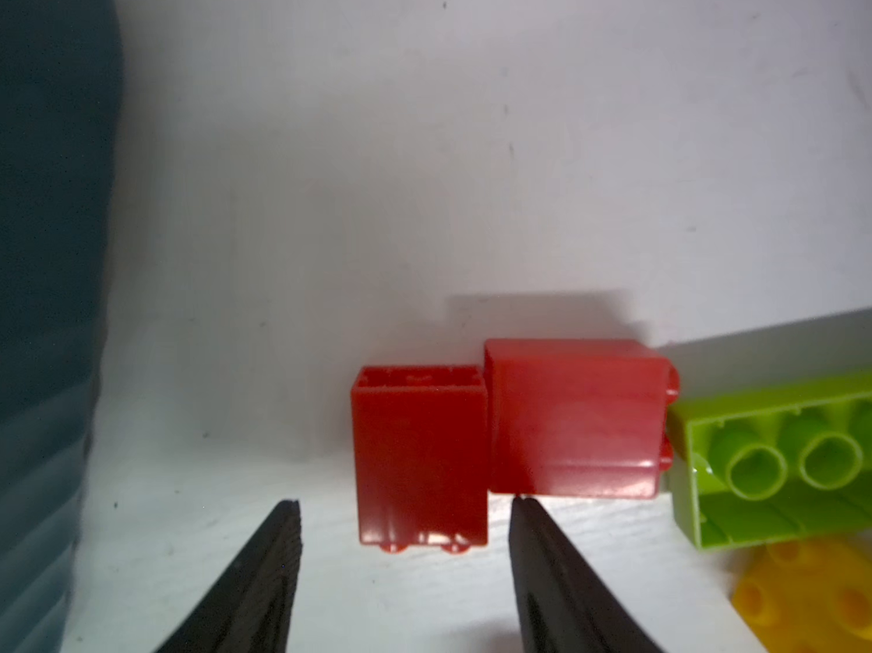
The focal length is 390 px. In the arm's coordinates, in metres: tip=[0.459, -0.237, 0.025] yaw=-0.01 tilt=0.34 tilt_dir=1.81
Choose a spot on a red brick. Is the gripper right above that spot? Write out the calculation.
Red brick: pixel (420, 457)
Going straight down, the gripper lands at: (405, 524)
Gap right in the picture ≈ 0.004 m
Gap up in the picture ≈ 0.017 m
Picture right, in the arm's axes = (cos(yaw), sin(yaw)) = (cos(-0.01), sin(-0.01)) = (1.000, -0.010)
Picture up, in the arm's axes = (-sin(yaw), cos(yaw)) = (0.010, 1.000)
Move = gap right * picture right + gap up * picture up = 0.004 * (1.000, -0.010) + 0.017 * (0.010, 1.000) = (0.004, 0.017) m
Goal = tip + move = (0.459, -0.237) + (0.004, 0.017) = (0.463, -0.220) m
Distance to move = sqrt(0.004^2 + 0.017^2) = 0.017 m
Lined up (within 0.02 m)? 0.017 < 0.02, so yes
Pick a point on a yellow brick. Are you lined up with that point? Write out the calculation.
Yellow brick: pixel (826, 601)
Going straight down, the gripper lands at: (405, 524)
Gap right in the picture ≈ 0.092 m
Gap up in the picture ≈ -0.010 m
Picture right, in the arm's axes = (cos(yaw), sin(yaw)) = (cos(-0.01), sin(-0.01)) = (1.000, -0.010)
Picture up, in the arm's axes = (-sin(yaw), cos(yaw)) = (0.010, 1.000)
Move = gap right * picture right + gap up * picture up = 0.092 * (1.000, -0.010) + (-0.010) * (0.010, 1.000) = (0.092, -0.011) m
Goal = tip + move = (0.459, -0.237) + (0.092, -0.011) = (0.551, -0.248) m
Distance to move = sqrt(0.092^2 + (-0.011)^2) = 0.093 m
Lined up (within 0.02 m)? 0.093 >= 0.02, so no
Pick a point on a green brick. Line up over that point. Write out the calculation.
Green brick: pixel (826, 450)
Going straight down, the gripper lands at: (405, 524)
Gap right in the picture ≈ 0.098 m
Gap up in the picture ≈ 0.018 m
Picture right, in the arm's axes = (cos(yaw), sin(yaw)) = (cos(-0.01), sin(-0.01)) = (1.000, -0.010)
Picture up, in the arm's axes = (-sin(yaw), cos(yaw)) = (0.010, 1.000)
Move = gap right * picture right + gap up * picture up = 0.098 * (1.000, -0.010) + 0.018 * (0.010, 1.000) = (0.098, 0.017) m
Goal = tip + move = (0.459, -0.237) + (0.098, 0.017) = (0.557, -0.220) m
Distance to move = sqrt(0.098^2 + 0.017^2) = 0.099 m
Lined up before the move (within 0.02 m)? 0.099 >= 0.02, so no
